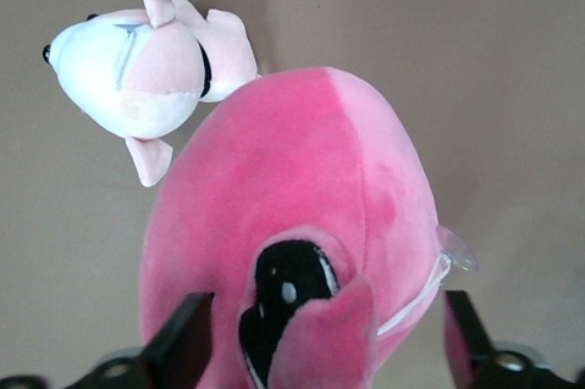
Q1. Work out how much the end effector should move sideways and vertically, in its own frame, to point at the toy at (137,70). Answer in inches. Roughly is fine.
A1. Left: 6in and up: 3in.

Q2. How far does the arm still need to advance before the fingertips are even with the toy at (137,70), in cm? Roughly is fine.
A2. Approx. 20cm.

